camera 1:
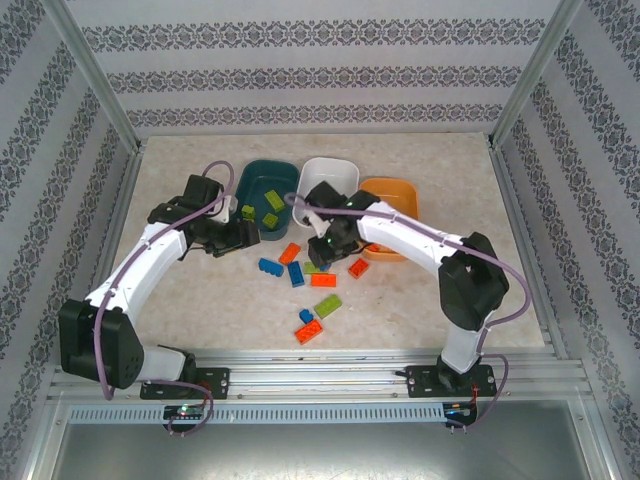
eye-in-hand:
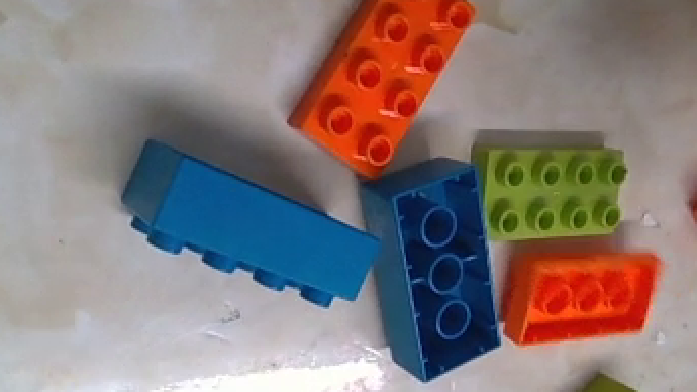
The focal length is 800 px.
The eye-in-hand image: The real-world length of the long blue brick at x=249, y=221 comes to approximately 7 cm.
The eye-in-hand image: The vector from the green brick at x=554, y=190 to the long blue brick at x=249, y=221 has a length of 13 cm.
